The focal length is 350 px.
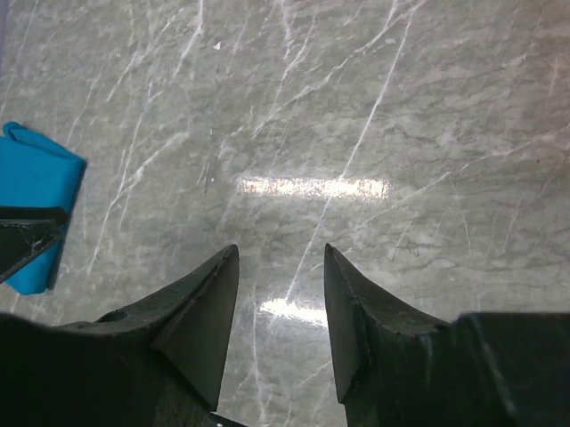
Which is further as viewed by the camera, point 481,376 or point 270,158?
point 270,158

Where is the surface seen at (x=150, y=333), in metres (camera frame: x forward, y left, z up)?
(0.062, 0.025, -0.022)

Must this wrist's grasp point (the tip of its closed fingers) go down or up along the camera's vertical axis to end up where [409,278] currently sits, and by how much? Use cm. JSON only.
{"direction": "down", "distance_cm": 3.9}

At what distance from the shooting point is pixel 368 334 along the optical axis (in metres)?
0.060

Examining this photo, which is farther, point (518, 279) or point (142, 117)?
point (142, 117)

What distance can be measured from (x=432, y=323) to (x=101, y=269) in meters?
0.497

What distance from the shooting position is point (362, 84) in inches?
12.90

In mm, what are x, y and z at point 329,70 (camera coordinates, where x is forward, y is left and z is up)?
(343, -37, 139)

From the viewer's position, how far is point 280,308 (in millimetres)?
348

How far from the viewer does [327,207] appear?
0.334 m

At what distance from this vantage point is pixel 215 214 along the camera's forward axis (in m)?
0.393

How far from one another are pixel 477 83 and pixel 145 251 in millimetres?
400

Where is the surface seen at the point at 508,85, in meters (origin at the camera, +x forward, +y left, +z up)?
(0.275, -0.171, 0.100)

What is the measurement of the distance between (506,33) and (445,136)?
92 mm

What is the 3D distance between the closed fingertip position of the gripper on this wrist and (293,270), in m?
0.200

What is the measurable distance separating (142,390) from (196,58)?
1.415ft

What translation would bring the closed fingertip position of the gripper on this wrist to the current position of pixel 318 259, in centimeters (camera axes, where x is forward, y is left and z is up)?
(18.6, -3.0, -2.7)

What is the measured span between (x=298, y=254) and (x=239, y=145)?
0.138 m

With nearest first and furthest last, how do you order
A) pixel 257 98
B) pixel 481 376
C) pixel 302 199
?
pixel 481 376, pixel 302 199, pixel 257 98

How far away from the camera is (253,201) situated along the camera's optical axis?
37.1 cm

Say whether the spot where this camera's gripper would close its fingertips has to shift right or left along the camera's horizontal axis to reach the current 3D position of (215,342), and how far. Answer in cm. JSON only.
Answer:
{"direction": "left", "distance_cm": 1.8}

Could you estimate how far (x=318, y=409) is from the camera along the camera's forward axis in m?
0.324

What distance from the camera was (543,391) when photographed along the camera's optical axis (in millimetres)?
29

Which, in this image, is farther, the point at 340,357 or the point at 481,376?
the point at 340,357

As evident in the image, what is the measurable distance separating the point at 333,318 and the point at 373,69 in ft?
0.909

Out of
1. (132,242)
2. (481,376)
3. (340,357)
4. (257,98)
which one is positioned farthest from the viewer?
(132,242)

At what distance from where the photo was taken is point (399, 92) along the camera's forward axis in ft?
1.023
